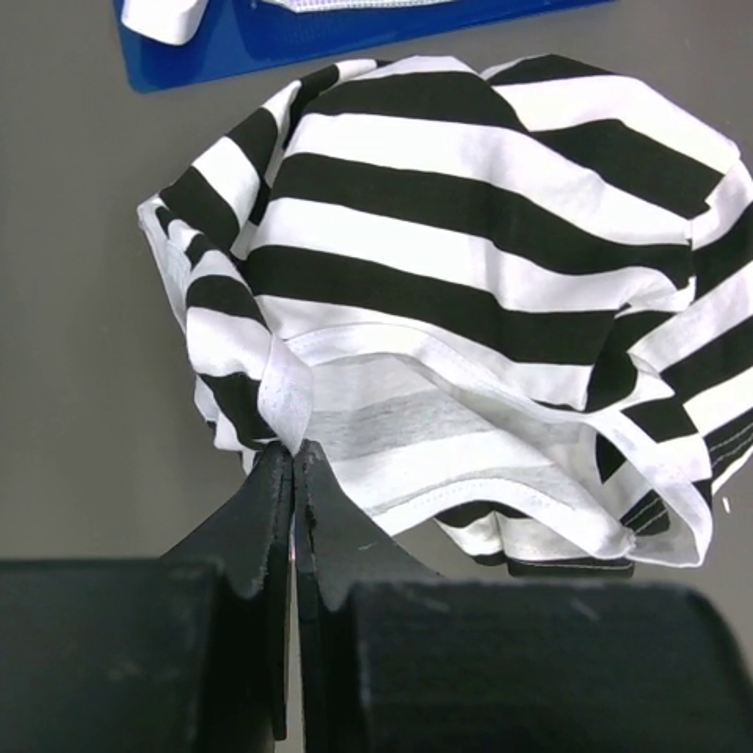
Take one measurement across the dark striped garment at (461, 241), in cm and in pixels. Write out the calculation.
True span: about 20.4 cm
Edges: (461, 63), (461, 546)
Span in pixels = 546 - 63 = 483 px
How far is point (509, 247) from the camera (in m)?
0.215
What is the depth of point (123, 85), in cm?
29.8
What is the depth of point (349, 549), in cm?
8.2
